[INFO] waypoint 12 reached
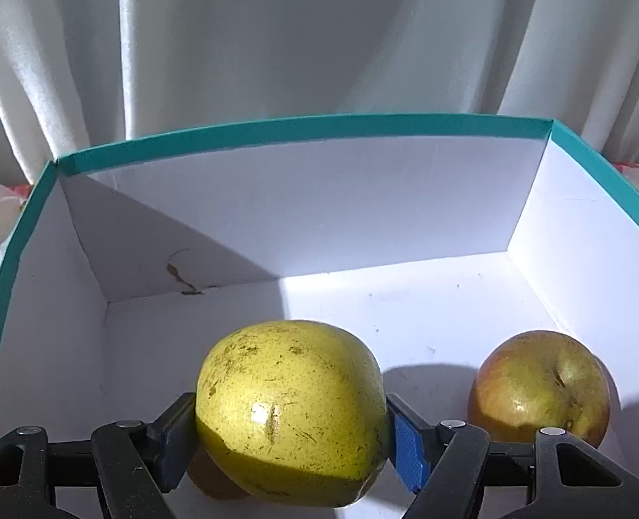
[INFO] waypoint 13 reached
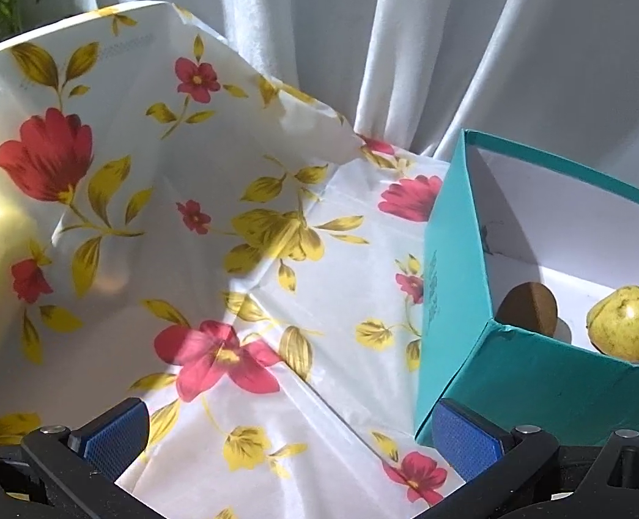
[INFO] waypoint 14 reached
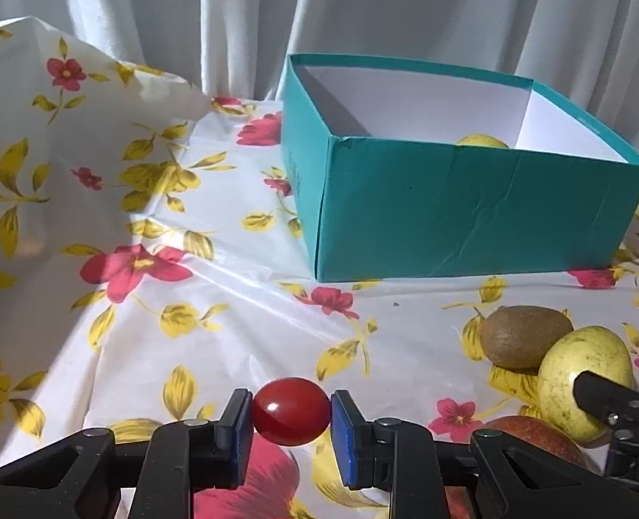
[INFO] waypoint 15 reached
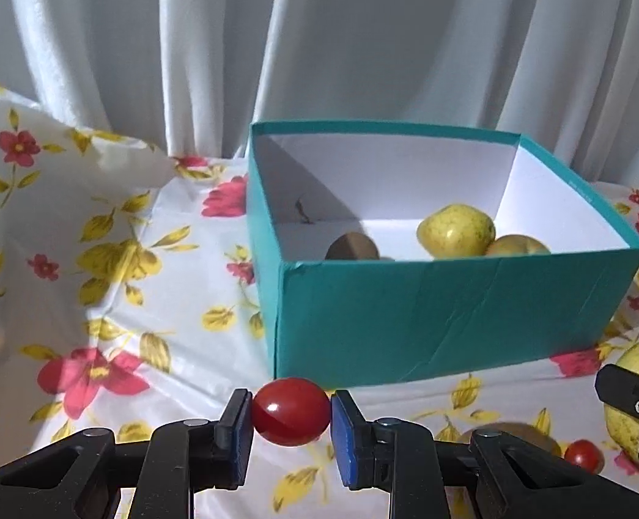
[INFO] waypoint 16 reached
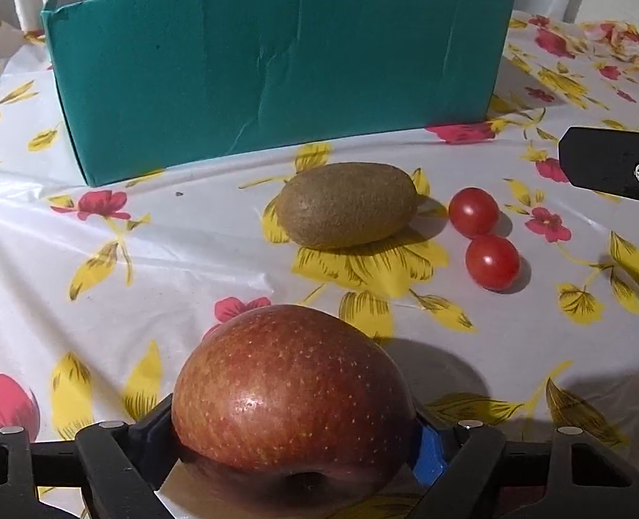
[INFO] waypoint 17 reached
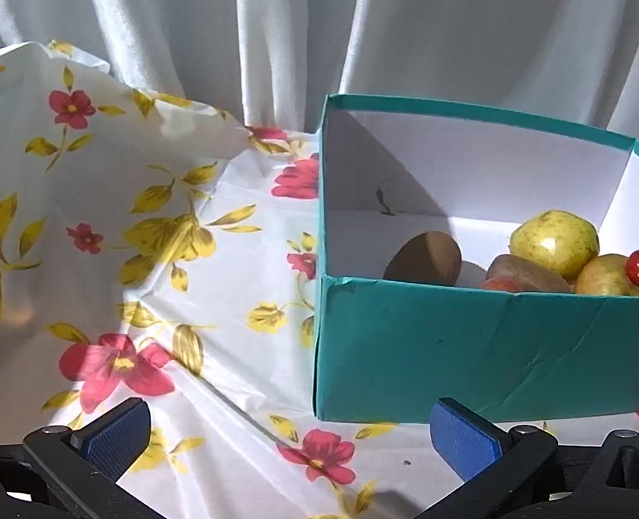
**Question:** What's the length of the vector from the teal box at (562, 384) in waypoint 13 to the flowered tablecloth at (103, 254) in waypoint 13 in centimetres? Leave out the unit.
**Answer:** 29.0

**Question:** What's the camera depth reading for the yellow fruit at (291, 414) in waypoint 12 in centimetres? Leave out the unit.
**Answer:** 10.8

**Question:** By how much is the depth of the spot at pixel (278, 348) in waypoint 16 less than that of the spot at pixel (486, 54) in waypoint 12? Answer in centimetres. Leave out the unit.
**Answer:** 25.8

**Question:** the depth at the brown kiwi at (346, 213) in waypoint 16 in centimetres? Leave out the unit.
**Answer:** 19.8

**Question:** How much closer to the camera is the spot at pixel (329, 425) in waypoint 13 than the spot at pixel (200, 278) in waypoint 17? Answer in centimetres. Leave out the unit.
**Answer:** 8.1

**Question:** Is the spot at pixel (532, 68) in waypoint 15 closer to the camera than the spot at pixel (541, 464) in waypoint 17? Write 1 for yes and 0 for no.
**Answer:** 0

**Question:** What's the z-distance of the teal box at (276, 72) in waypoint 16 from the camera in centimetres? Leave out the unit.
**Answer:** 23.4

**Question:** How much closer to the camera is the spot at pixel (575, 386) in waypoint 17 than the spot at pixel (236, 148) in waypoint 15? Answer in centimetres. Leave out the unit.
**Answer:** 32.4

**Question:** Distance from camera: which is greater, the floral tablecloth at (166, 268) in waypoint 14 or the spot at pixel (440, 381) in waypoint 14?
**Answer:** floral tablecloth at (166, 268) in waypoint 14

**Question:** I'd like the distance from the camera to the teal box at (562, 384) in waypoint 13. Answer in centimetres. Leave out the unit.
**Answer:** 18.8

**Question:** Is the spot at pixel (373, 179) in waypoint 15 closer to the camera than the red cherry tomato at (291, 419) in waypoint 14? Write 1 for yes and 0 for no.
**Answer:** 0

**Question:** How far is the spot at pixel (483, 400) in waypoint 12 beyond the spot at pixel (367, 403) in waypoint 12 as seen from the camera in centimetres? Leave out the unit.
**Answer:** 7.1

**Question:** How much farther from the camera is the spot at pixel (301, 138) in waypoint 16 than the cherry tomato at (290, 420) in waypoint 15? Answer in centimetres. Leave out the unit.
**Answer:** 14.3

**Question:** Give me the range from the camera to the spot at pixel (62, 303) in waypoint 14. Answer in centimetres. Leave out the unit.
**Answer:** 28.1

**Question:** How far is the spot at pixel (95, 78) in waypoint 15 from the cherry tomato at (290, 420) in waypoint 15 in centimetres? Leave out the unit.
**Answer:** 50.5

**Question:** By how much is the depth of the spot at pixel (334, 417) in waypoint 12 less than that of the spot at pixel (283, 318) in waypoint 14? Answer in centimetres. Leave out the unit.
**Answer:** 17.8

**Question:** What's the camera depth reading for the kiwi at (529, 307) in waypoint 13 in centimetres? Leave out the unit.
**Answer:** 29.5

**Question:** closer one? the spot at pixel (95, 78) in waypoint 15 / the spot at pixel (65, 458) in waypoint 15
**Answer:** spot at pixel (65, 458) in waypoint 15

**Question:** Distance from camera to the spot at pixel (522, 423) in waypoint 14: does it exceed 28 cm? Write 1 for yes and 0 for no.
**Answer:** 0

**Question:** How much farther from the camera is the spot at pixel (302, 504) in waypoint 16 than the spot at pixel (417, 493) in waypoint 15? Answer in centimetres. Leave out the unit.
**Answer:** 3.5

